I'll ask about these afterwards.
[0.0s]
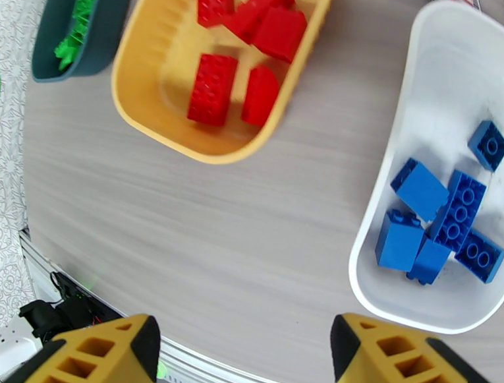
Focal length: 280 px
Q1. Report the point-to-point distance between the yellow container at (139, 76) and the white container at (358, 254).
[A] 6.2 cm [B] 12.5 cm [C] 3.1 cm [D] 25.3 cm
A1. [D]

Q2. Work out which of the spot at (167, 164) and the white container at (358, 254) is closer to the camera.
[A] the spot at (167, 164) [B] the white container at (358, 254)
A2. [B]

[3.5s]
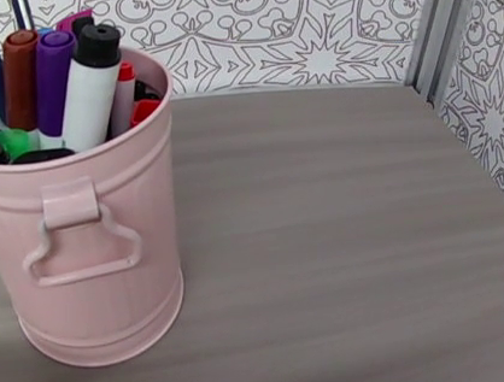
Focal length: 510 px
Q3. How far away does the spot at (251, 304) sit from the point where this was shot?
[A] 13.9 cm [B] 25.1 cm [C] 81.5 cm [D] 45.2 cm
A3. [B]

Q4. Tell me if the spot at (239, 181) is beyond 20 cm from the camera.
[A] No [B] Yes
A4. [B]

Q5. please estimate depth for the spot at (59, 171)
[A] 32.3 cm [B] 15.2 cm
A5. [B]

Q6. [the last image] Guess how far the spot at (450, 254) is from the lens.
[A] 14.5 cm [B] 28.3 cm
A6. [B]

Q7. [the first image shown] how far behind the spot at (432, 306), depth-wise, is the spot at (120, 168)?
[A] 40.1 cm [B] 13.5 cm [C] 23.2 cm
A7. [B]

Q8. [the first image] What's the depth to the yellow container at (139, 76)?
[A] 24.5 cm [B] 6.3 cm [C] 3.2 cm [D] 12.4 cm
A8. [A]

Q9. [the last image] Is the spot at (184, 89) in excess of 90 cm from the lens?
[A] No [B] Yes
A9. [A]

